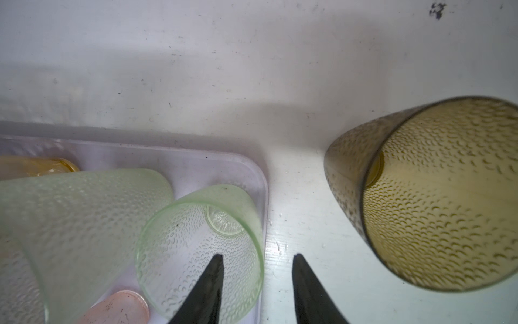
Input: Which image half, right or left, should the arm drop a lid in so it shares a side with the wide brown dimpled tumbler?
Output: right
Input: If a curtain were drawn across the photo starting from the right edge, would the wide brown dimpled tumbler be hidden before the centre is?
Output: yes
